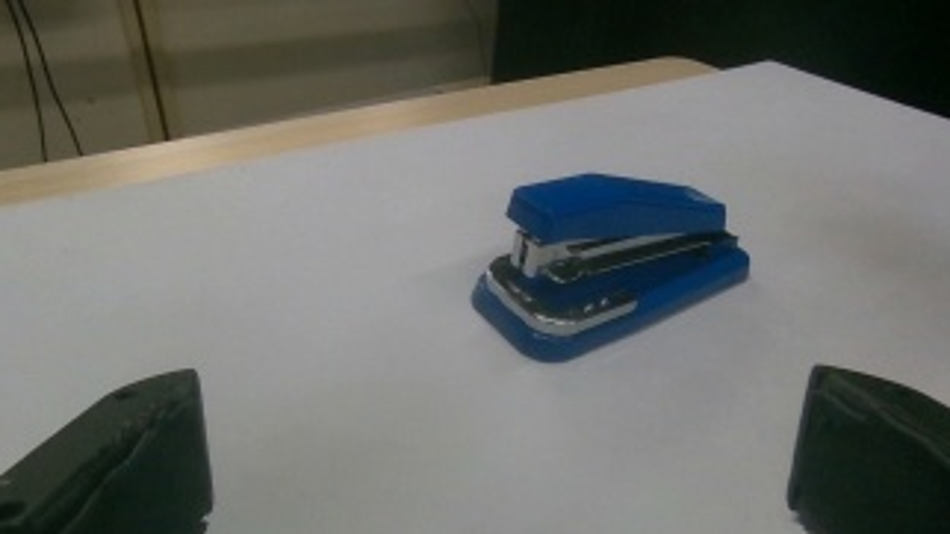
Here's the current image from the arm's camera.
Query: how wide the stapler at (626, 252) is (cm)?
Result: Maybe 6.8 centimeters.
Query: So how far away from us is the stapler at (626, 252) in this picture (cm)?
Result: 27.1 centimeters or so.
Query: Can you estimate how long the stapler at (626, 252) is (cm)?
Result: Around 11.5 centimeters, longest side.
